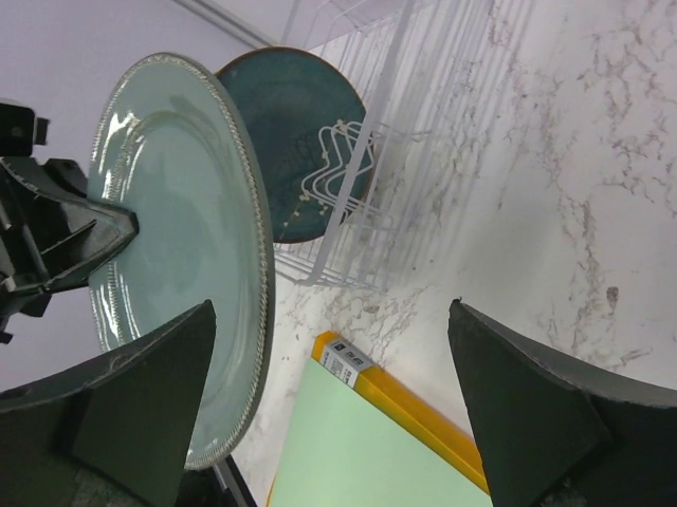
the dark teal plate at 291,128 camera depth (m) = 0.478
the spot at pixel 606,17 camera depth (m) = 0.331
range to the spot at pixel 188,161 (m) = 0.220
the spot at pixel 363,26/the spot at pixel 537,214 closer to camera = spot at pixel 537,214
